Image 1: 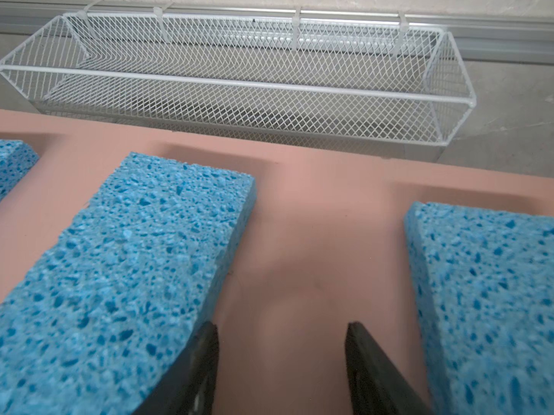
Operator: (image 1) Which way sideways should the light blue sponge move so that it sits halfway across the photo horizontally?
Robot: left
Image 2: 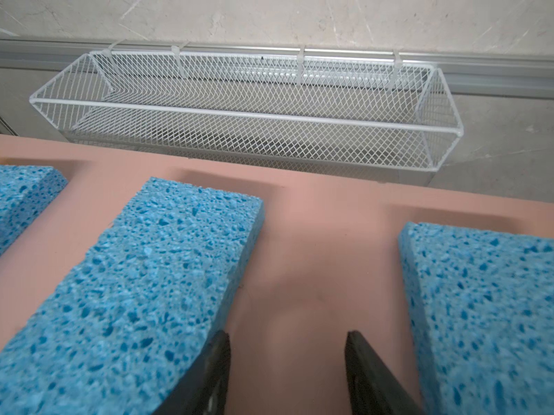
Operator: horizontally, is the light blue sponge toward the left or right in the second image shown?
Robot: right
